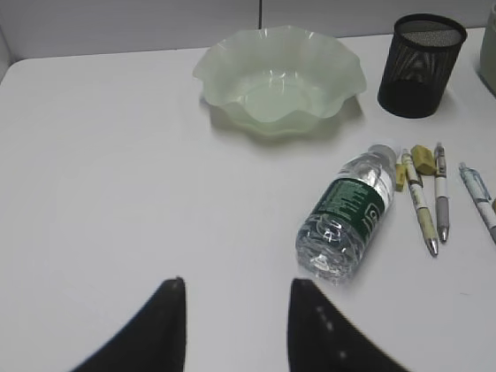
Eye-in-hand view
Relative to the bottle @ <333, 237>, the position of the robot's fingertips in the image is lower.
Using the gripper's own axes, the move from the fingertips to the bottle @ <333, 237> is 3.4 in to the right, 3.7 in down and 9.2 in forward.
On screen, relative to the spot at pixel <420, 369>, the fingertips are higher.
